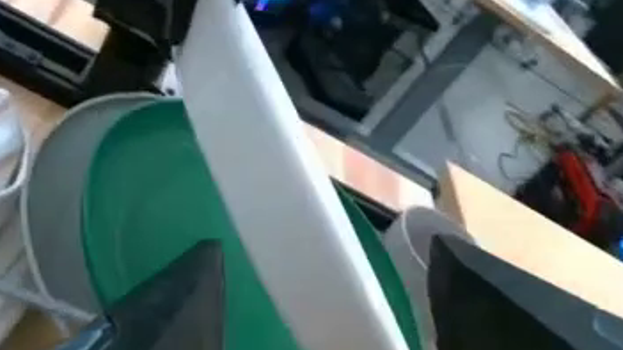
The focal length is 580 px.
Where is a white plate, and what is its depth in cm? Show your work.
Position in the image: (270, 175)
Edges: (241, 240), (334, 195)
Span in pixels = √((334 − 241)² + (240 − 195)²) = 103 px
True span ≈ 3.2 cm
Depth = focal length × true span ÷ span in pixels = 580 × 3.2 ÷ 103 = 18.0 cm
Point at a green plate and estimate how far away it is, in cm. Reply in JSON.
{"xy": [151, 198], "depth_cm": 36.7}
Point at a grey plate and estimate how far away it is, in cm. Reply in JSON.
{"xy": [61, 164], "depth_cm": 32.5}
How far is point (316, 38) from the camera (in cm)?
289.5
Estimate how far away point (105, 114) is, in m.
0.36
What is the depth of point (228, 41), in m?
0.18
